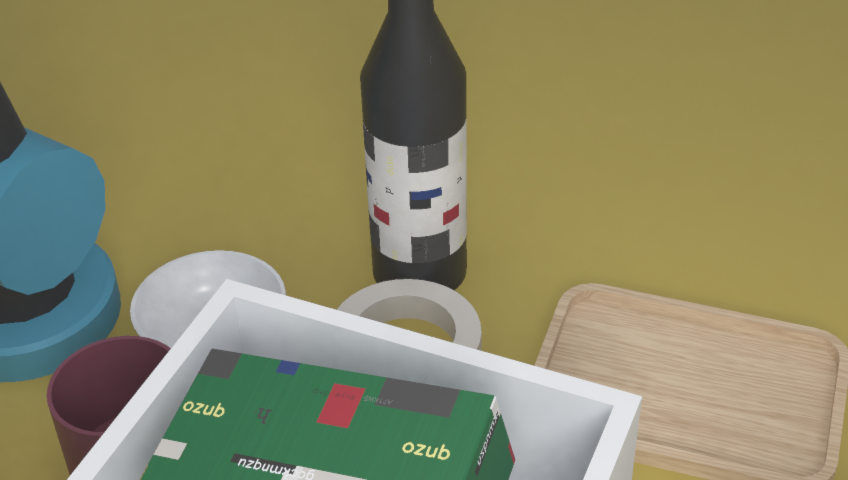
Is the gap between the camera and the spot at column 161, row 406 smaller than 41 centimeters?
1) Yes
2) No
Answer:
2
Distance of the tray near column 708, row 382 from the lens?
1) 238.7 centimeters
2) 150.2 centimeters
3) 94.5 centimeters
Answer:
3
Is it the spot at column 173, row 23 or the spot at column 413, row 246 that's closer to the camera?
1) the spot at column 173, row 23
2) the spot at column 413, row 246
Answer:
2
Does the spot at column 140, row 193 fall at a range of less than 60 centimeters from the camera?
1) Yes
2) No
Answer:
2
